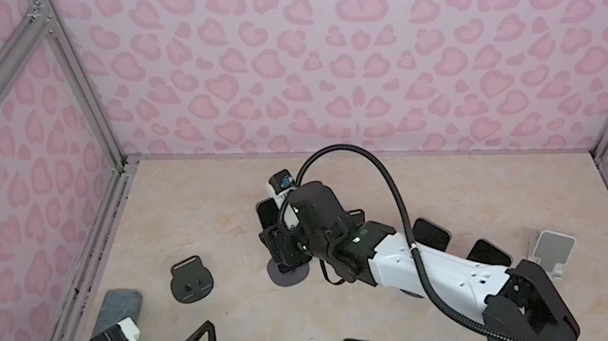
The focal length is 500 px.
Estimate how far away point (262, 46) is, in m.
1.037
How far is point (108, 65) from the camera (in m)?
1.059
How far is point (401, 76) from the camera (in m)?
1.102
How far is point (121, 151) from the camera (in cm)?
123.4
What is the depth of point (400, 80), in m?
1.107
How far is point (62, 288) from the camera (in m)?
1.037
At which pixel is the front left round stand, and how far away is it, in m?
(190, 282), 0.961 m
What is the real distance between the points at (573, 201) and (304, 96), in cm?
65.8
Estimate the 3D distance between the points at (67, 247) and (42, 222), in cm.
10.2
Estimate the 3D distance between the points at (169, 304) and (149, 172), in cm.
36.6
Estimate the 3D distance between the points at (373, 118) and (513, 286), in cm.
67.5
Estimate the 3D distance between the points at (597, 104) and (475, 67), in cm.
31.9
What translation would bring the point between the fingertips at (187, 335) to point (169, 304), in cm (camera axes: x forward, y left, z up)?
25.5, 10.8, -0.8
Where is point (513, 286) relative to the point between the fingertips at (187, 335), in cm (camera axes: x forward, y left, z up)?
-15.0, -41.5, 9.7
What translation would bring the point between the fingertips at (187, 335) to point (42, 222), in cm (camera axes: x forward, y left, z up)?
24.5, 34.9, 15.1
